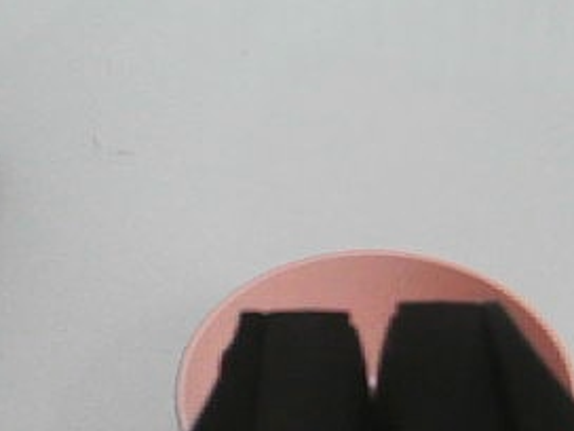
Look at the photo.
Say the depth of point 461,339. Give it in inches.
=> Measured from the camera, point 461,339 is 4.1in away.
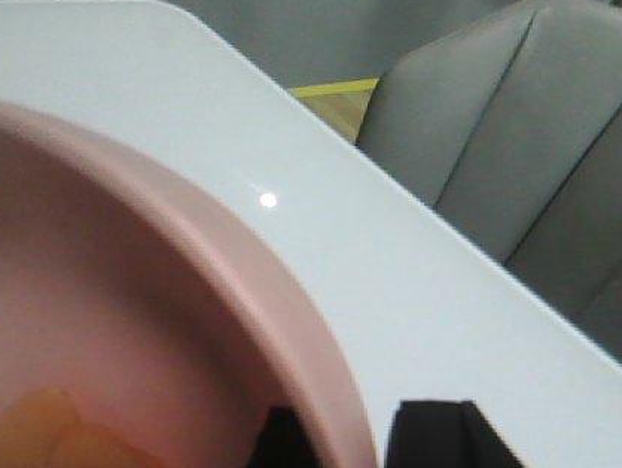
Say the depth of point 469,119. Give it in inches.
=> Measured from the camera, point 469,119 is 35.3in away.
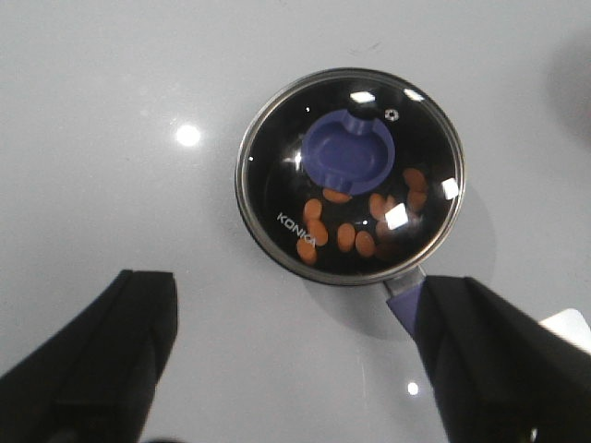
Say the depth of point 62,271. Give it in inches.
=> Measured from the camera, point 62,271 is 17.5in away.
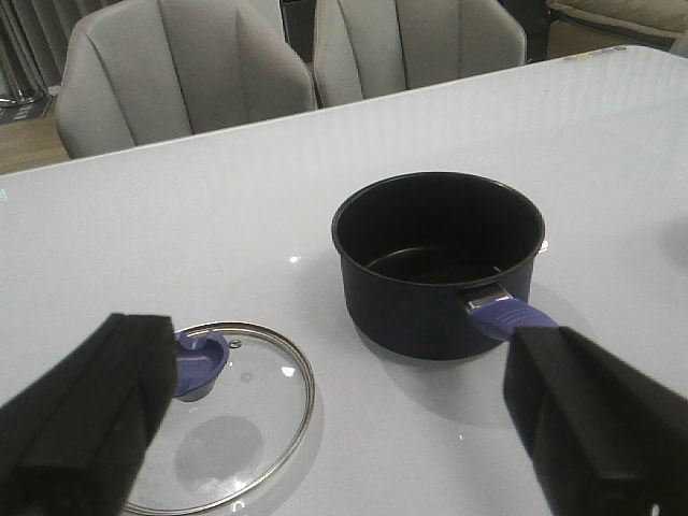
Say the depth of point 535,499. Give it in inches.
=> Measured from the camera, point 535,499 is 12.9in away.
